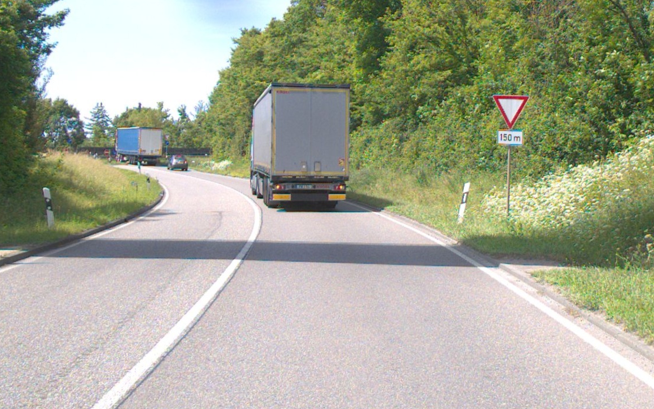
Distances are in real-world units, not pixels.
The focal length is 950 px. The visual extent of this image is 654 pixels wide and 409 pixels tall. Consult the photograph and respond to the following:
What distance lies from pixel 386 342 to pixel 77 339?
2773 millimetres

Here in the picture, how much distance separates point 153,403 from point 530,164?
2178 cm

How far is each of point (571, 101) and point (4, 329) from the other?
18.8 meters

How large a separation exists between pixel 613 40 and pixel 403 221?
23.4ft

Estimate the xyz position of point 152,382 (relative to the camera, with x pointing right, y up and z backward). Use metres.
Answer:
(-1.24, -1.21, -6.95)

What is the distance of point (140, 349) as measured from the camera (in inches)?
323

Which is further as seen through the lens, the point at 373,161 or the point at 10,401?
the point at 373,161

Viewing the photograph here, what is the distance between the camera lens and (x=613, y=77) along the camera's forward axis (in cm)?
2297

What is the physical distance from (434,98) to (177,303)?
36.7 m

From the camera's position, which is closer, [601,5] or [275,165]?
[601,5]

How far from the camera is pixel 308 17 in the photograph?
248 ft

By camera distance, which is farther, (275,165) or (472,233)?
(275,165)

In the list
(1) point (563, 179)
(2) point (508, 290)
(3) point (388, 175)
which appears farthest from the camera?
(3) point (388, 175)

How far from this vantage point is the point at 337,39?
67698mm

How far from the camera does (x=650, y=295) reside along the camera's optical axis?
9.85 m

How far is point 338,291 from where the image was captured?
1164cm

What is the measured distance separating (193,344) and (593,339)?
3539 millimetres

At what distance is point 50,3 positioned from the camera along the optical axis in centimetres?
3114

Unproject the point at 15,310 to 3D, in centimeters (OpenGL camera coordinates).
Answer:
(-340, -110, -1071)

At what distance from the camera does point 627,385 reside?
21.6 ft

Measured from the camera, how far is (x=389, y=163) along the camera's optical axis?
163 ft

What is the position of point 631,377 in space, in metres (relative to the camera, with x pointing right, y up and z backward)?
(2.24, -1.21, -6.89)

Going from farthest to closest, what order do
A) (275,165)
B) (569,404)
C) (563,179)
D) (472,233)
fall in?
(275,165), (563,179), (472,233), (569,404)
